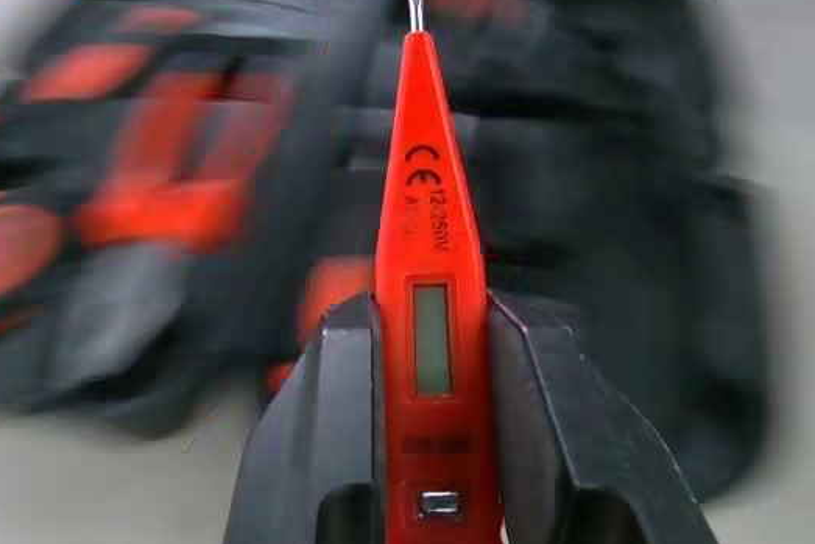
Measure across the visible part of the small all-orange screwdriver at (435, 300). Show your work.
Physical size ≈ 1.6 cm
Endpoints: (377, 302), (485, 299)
Apparent size = √((485 − 377)² + (302 − 299)²) = 108 px
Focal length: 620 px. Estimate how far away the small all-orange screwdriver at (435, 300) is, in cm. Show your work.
Depth = focal length × physical size / apparent size = 620 × 1.6 / 108 = 9.2 cm
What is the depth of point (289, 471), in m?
0.061
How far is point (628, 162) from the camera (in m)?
0.215
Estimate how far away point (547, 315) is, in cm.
8.5
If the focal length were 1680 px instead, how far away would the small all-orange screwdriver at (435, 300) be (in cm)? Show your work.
Depth = focal length × physical size / apparent size = 1680 × 1.6 / 108 = 24.9 cm
